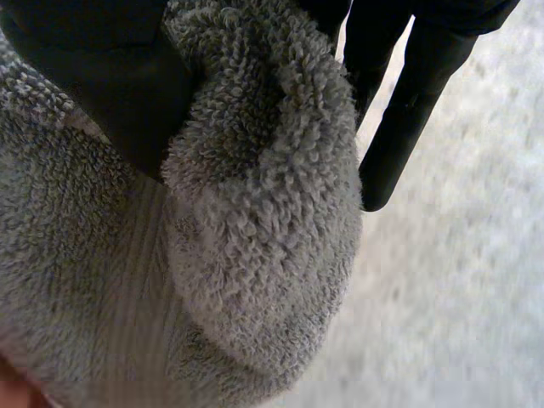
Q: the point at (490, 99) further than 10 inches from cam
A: yes
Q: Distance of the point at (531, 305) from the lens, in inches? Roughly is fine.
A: 19
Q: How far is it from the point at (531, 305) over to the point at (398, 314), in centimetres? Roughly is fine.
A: 20
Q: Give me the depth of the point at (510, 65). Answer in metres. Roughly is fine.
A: 0.61
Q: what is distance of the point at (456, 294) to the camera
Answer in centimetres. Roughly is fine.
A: 48
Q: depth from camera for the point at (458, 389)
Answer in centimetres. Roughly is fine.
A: 45
